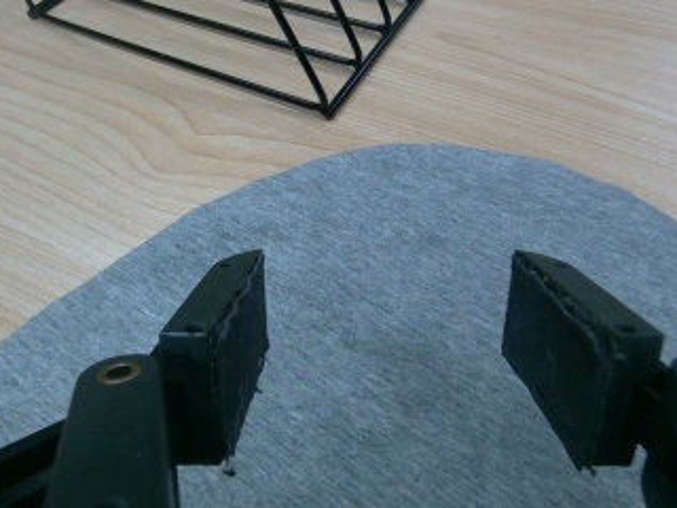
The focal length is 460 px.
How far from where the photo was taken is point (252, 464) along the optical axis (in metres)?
0.127

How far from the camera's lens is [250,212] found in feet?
0.548

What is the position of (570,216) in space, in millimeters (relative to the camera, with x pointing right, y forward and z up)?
(81, 159, 13)

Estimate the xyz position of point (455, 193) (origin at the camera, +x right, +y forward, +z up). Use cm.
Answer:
(4.4, 16.9, 2.2)

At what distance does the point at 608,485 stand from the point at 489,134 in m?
0.133

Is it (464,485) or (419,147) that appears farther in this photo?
(419,147)

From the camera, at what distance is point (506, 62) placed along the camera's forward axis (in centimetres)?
21.4

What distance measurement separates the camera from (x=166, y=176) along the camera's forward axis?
0.621 feet

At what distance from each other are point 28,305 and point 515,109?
0.674ft

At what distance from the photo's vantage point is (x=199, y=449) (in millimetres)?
72

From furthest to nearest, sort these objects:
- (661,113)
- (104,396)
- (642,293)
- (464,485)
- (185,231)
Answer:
(661,113), (185,231), (642,293), (464,485), (104,396)

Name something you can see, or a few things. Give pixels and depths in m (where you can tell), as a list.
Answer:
- grey hat (409, 231): 0.162 m
- rack (324, 64)

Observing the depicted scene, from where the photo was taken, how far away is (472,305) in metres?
0.146

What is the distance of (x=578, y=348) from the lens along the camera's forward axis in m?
0.073

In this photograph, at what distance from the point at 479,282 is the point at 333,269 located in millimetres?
49

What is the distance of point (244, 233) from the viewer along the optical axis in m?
0.164

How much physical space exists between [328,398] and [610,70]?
19.4cm

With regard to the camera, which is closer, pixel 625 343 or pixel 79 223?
pixel 625 343
